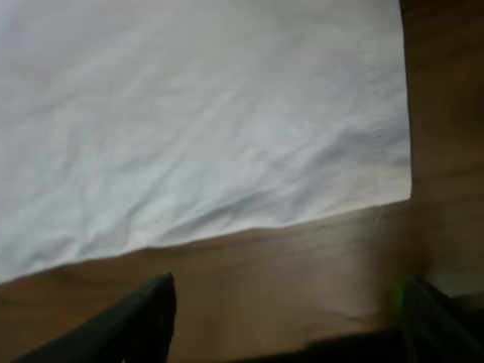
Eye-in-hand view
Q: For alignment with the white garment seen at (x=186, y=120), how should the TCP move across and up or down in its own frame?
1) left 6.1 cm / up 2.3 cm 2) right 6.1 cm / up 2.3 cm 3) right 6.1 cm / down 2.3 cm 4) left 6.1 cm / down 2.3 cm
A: 1
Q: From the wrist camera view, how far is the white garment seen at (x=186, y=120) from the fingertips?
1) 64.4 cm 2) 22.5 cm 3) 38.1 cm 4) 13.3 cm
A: 4
